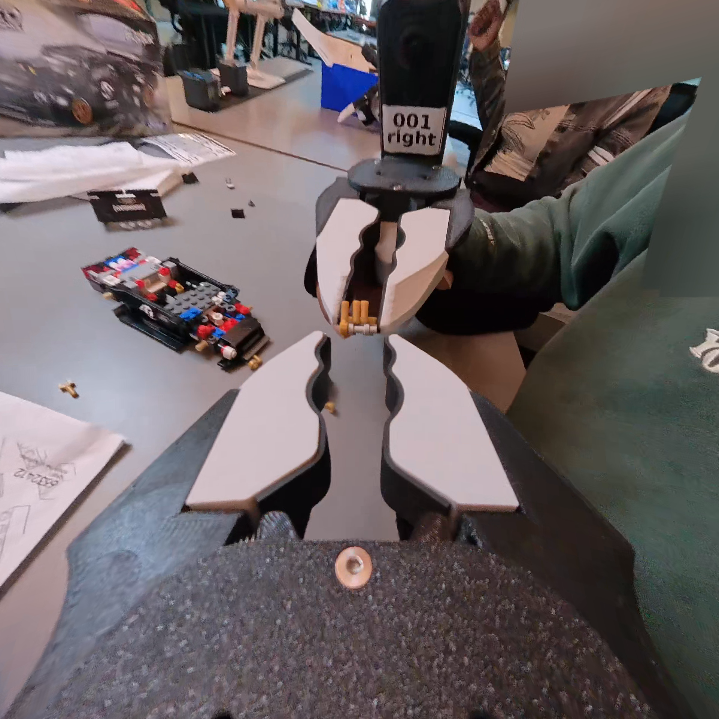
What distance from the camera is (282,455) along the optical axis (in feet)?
0.24

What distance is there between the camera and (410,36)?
0.15m

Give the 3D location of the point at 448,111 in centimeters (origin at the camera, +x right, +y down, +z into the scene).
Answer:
(5.4, -14.9, 18.2)

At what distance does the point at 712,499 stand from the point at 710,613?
4.6cm

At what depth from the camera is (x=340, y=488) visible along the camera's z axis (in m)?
0.21

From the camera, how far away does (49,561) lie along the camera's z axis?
0.500 feet

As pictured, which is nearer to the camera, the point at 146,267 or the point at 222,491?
the point at 222,491

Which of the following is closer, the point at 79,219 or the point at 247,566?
the point at 247,566

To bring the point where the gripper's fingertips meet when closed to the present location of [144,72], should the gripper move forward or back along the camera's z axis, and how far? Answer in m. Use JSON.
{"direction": "forward", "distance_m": 0.300}

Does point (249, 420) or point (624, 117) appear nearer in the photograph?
point (249, 420)

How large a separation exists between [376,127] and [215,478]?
1.06 m

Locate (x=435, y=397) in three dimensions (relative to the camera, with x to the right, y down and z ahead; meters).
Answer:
(0.023, 0.011, 0.091)

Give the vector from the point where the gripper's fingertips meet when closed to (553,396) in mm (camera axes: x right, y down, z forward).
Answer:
(152, 38, 92)

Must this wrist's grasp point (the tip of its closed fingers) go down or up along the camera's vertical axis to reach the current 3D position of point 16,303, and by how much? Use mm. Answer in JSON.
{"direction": "up", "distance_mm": 36}

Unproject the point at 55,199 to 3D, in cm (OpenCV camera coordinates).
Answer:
(-34.5, -18.2, 34.2)

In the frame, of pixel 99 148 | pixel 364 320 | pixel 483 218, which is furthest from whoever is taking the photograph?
pixel 99 148

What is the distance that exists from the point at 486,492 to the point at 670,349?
0.20 metres

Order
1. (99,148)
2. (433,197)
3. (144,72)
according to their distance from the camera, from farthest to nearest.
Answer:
(144,72) → (99,148) → (433,197)

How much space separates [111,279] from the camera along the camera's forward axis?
0.25 metres

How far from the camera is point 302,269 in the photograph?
0.36 meters

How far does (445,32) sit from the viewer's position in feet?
0.48

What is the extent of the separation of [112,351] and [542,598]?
0.29m

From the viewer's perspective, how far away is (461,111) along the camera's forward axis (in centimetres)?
133.2

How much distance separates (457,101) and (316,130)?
122.7 centimetres

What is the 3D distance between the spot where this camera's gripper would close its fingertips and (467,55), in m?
2.73

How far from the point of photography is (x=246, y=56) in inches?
128.57

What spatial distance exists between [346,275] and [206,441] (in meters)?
0.10
